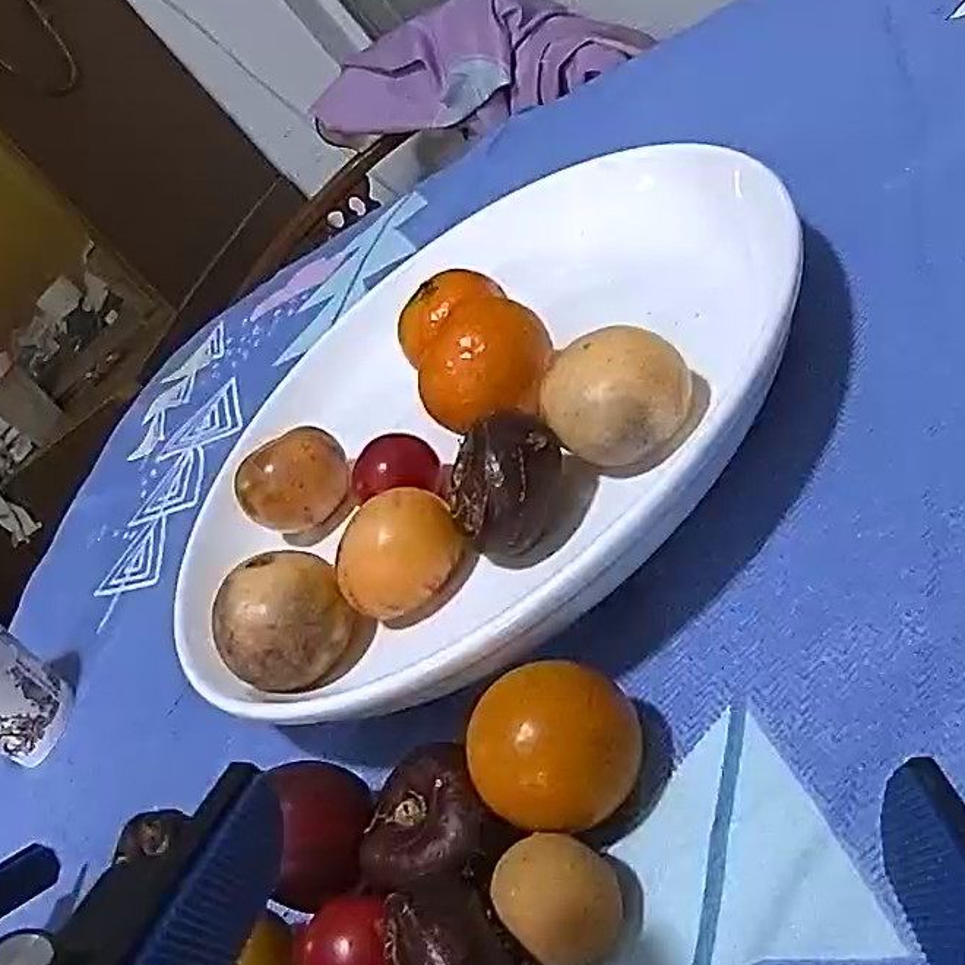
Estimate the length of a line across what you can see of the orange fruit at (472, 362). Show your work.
Physical size ≈ 4.4 cm
Edges: (419, 379), (549, 340)
Apparent size = √((549 - 419)² + (379 - 340)²) = 136 px
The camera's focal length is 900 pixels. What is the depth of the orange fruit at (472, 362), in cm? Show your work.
Depth = focal length × physical size / apparent size = 900 × 4.4 / 136 = 29.1 cm
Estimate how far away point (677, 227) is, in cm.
31.3
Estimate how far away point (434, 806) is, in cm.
20.0
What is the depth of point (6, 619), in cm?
157.3
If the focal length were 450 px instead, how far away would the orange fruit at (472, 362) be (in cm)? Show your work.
Depth = focal length × physical size / apparent size = 450 × 4.4 / 136 = 14.6 cm
